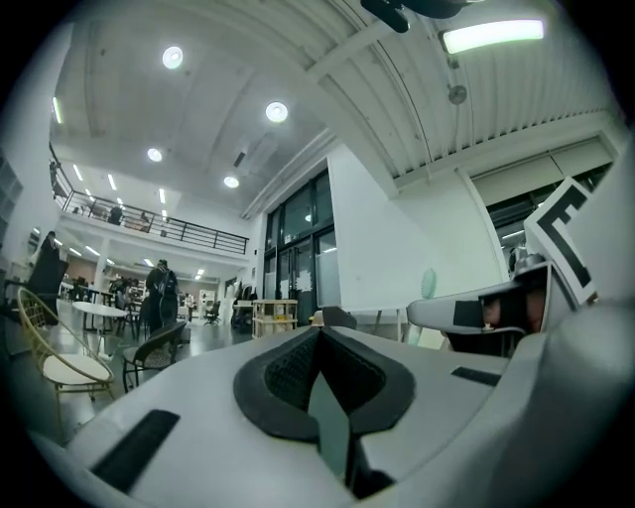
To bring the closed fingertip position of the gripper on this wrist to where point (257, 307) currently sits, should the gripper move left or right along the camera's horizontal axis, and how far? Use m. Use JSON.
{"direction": "left", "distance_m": 0.959}

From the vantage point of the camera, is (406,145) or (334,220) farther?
(334,220)

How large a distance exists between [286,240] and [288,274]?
1.037 m

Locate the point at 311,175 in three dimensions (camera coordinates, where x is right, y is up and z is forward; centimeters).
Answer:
(-23.5, 229.7, 408.4)

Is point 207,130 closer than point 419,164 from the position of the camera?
No

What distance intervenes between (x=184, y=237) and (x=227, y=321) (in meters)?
3.559

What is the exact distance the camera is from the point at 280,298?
4129 mm

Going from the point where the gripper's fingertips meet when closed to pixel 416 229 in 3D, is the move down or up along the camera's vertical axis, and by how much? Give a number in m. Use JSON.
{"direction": "up", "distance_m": 0.386}

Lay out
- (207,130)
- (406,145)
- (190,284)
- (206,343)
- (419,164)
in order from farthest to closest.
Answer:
(190,284), (207,130), (206,343), (419,164), (406,145)

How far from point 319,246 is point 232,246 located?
12.323 feet

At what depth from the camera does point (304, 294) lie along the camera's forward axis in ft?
11.720

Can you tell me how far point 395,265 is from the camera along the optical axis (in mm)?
2001

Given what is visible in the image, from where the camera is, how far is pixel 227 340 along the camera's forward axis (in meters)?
2.678

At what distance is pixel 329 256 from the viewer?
3.328 meters

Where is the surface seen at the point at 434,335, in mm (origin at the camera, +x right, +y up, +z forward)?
(1185, -851, 1207)

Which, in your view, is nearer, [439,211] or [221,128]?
[439,211]

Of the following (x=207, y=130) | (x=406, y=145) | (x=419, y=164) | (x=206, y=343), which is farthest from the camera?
(x=207, y=130)

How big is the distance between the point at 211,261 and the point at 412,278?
5.825 m

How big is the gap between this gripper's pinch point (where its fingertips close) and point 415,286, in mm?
2109

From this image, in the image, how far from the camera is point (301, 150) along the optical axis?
3.586m

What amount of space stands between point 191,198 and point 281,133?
415.6 centimetres

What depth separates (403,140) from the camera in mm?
1442

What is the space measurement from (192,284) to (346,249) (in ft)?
22.556

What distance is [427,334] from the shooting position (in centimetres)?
119.1

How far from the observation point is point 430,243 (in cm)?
171.5

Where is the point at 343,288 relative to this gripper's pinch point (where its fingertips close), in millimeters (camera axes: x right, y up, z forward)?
(417, -546, 2412)

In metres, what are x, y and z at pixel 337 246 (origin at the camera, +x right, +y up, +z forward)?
(0.351, 0.131, 2.783)
